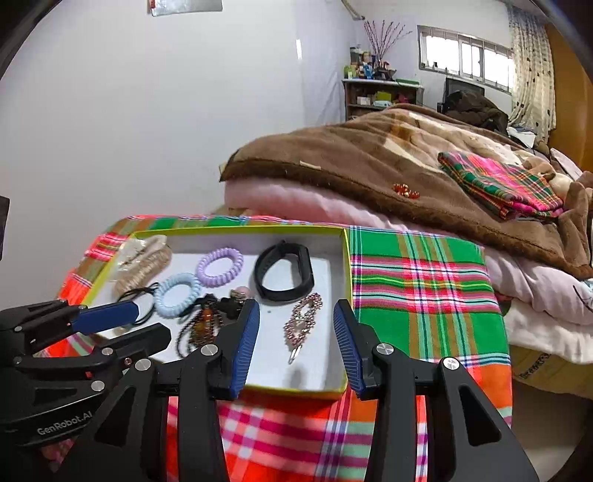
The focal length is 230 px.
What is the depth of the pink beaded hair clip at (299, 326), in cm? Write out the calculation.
Real size ≈ 2.1 cm
Opposite edges: (287, 320), (310, 332)
Apparent size = √((310 - 287)² + (332 - 320)²) = 26 px
Distance from the camera = focal length · real size / apparent size = 230 · 2.1 / 26 = 18.6 cm
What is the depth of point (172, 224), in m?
0.313
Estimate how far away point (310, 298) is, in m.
0.195
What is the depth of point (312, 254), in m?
0.233
